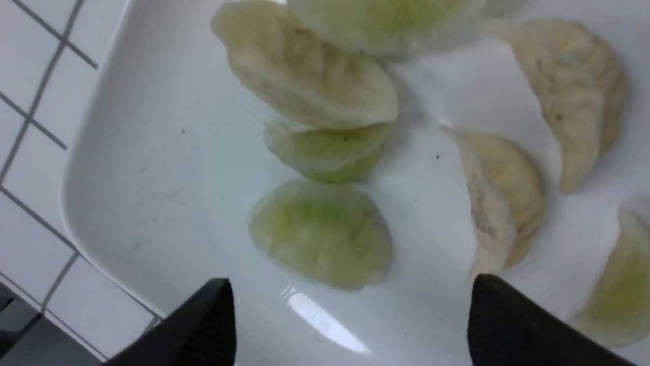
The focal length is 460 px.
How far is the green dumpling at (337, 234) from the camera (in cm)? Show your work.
Real span ≈ 6.0 cm
Edge pixels: (254, 207), (392, 253)
Span in the image = sqrt((392 - 254)^2 + (253 - 207)^2) = 145 px
Depth = focal length * real span / span in the image = 460 * 6.0 / 145 = 19.0 cm
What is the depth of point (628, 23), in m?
0.14
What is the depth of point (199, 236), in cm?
20.1
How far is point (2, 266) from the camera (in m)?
0.23
